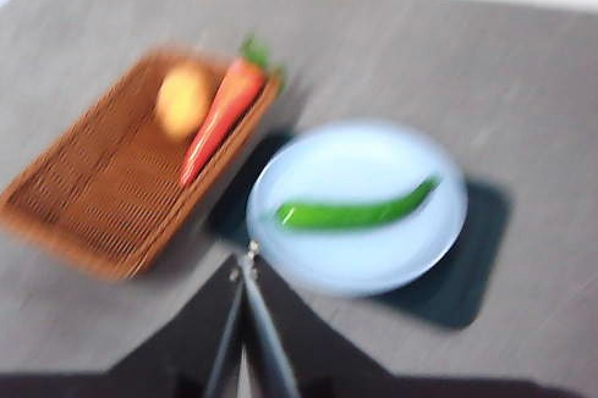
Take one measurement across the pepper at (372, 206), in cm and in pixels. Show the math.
True span ≈ 14.1 cm
Opposite edges: (280, 222), (426, 197)
Apparent span = √((426 − 280)² + (222 − 197)²) = 148 px
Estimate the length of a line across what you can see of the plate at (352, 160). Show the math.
True span ≈ 20.3 cm
Opposite edges: (247, 207), (466, 207)
Apparent span = 466 − 247 = 219 px
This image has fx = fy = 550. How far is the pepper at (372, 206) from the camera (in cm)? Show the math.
Depth = focal length × true span ÷ apparent span = 550 × 14.1 ÷ 148 = 52.4 cm
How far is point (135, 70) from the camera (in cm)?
64.6
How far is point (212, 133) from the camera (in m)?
0.580
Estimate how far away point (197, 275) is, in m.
0.530
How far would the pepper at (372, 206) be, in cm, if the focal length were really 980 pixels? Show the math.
Depth = focal length × true span ÷ apparent span = 980 × 14.1 ÷ 148 = 93.4 cm
